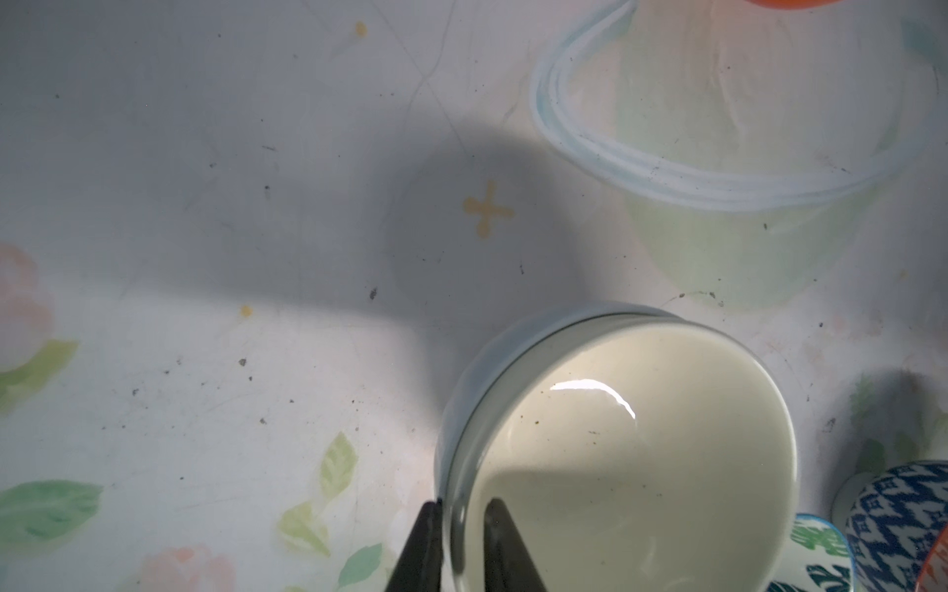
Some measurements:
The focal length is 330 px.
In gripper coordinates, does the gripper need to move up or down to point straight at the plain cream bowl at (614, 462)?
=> down
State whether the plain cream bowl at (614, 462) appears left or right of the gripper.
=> right
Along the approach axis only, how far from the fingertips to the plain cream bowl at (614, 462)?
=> 3.9cm
